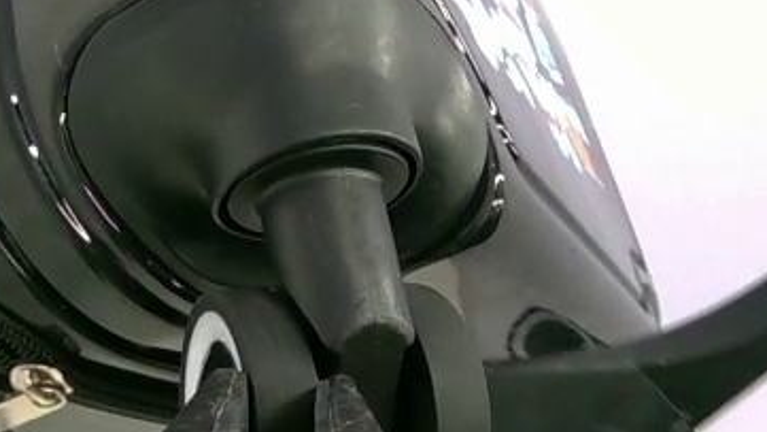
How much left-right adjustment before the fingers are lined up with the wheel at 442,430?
2.5 centimeters to the right.
